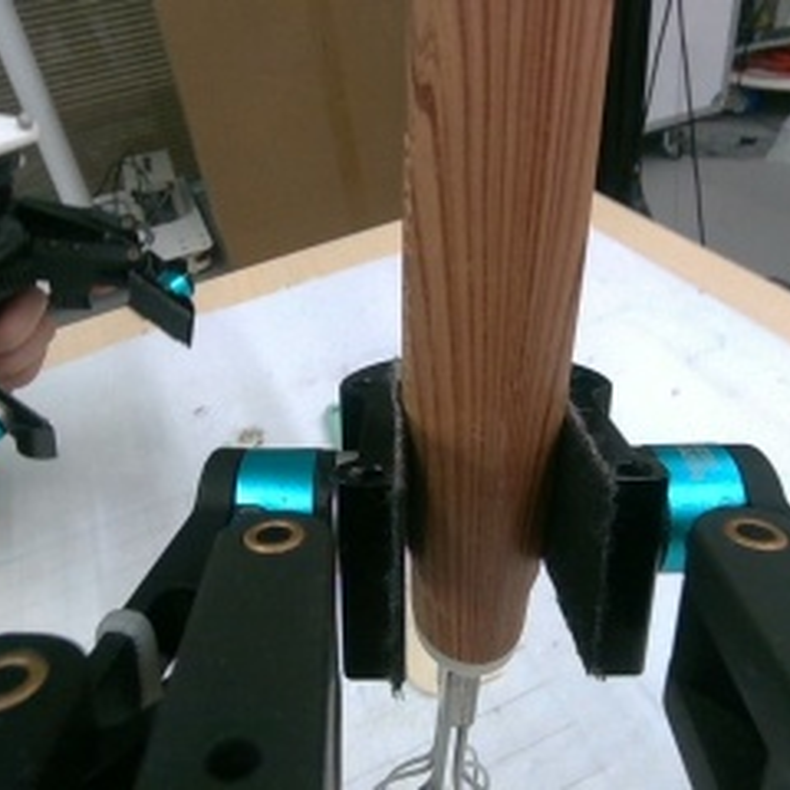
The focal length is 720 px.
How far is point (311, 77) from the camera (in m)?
1.777
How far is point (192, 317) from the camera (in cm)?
33.7
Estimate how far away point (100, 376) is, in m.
0.538
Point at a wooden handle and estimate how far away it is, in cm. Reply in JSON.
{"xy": [508, 57], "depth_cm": 6.5}
